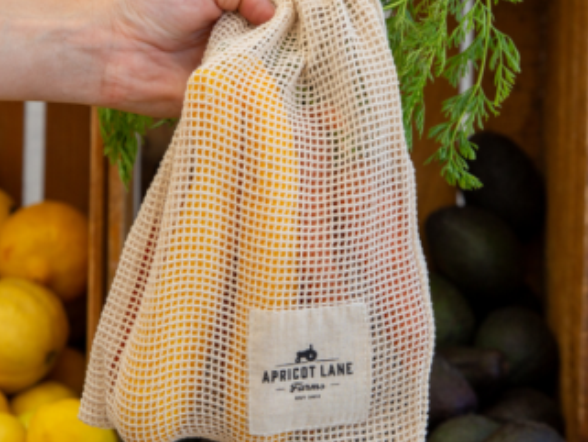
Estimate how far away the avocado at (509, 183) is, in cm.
161.4
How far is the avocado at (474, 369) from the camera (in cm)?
140.8
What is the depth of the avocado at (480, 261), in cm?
154.4
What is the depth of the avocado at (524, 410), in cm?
140.4
